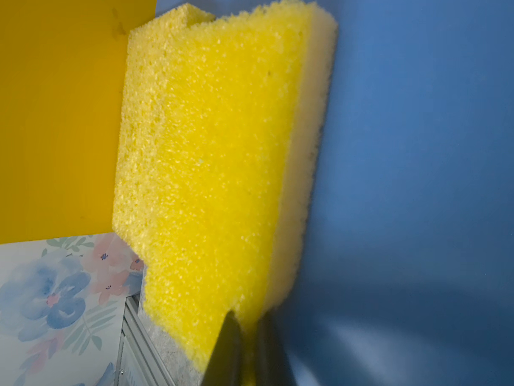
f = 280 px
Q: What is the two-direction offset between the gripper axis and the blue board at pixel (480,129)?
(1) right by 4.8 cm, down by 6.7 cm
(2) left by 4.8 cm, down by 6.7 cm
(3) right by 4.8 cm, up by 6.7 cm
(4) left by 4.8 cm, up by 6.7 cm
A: 3
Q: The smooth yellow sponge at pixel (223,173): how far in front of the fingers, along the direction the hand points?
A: 1.9 cm
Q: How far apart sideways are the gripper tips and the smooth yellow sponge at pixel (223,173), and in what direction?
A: Left by 0.7 cm
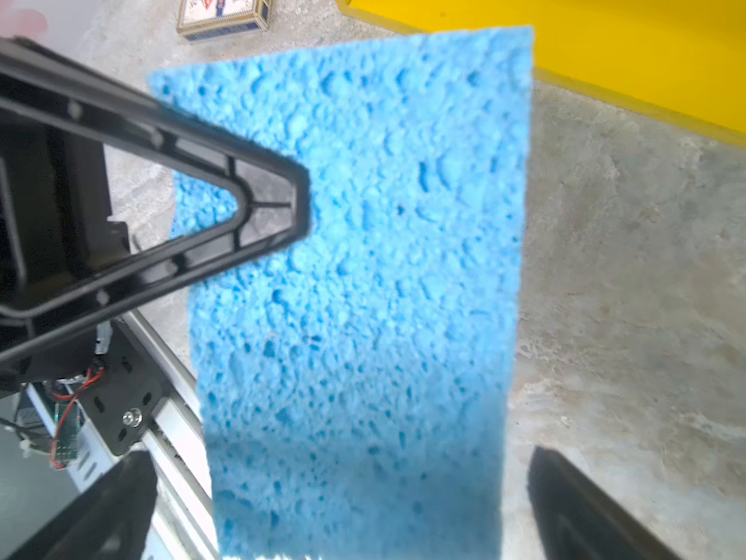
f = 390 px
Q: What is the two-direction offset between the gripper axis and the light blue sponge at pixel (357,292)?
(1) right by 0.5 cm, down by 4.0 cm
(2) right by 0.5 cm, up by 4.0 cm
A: 2
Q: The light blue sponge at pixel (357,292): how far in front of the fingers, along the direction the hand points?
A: 1.2 cm
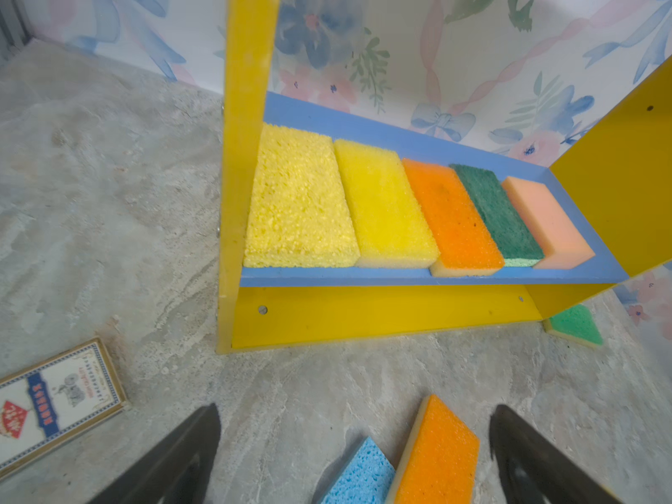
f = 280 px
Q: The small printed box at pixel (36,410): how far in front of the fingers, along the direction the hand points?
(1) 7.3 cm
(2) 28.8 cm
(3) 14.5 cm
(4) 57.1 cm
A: 1
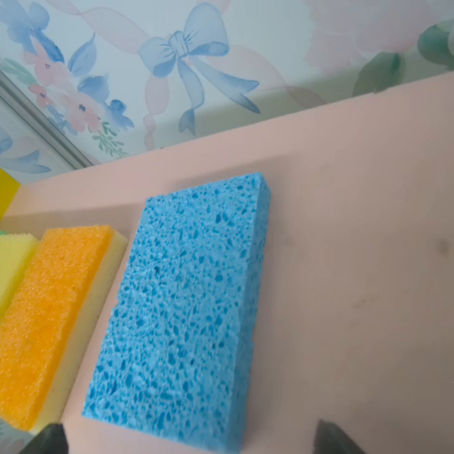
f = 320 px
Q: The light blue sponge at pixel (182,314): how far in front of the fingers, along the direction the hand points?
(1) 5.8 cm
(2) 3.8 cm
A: 1
